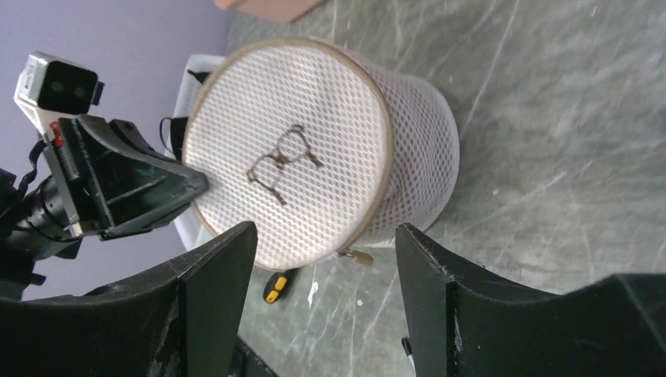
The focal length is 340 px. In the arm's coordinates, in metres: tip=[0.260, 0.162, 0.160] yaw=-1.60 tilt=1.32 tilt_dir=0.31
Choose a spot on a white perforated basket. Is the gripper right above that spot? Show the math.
White perforated basket: pixel (322, 133)
Spot straight below the gripper: (503, 250)
Error right in the picture ≈ -0.050 m
Error up in the picture ≈ 0.073 m
Picture right, in the arm's axes = (cos(yaw), sin(yaw)) = (cos(-1.60), sin(-1.60)) = (-0.029, -1.000)
Picture up, in the arm's axes = (-sin(yaw), cos(yaw)) = (1.000, -0.029)
Move = error right × picture right + error up × picture up = -0.050 × (-0.029, -1.000) + 0.073 × (1.000, -0.029) = (0.074, 0.048) m
Target = tip + move = (0.260, 0.162) + (0.074, 0.048) = (0.334, 0.210) m
Distance to move = √(0.074² + 0.048²) = 0.088 m
Lined up (within 0.02 m)? 0.088 ≥ 0.02, so no
